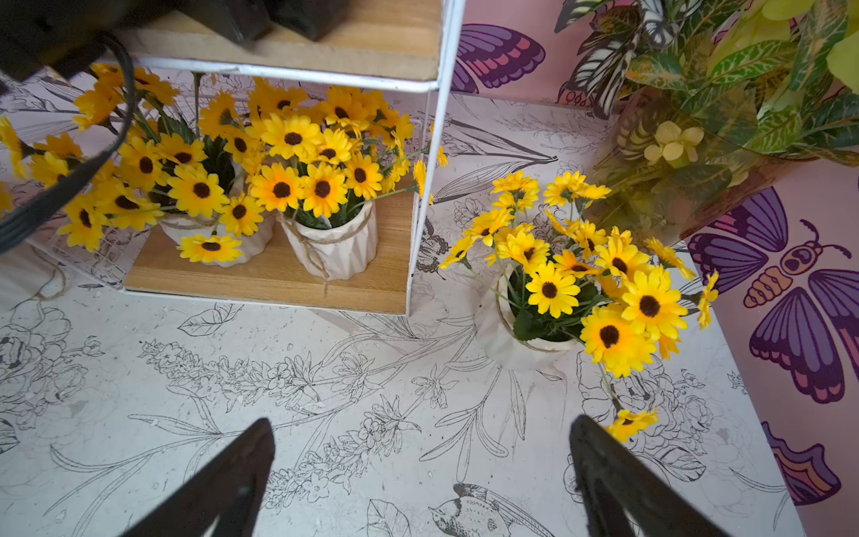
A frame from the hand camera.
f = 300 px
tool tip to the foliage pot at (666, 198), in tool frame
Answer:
right by 26.0 centimetres, up by 0.2 centimetres and forward by 25.8 centimetres
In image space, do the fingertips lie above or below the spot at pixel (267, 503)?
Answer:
above
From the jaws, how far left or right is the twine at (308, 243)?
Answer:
left by 10.5 centimetres
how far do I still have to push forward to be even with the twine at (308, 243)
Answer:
18.9 centimetres
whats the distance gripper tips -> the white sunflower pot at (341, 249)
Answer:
21.3 centimetres
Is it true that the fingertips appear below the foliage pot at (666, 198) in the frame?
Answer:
yes
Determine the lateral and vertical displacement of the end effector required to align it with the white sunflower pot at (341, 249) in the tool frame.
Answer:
left by 7.8 centimetres and down by 2.7 centimetres
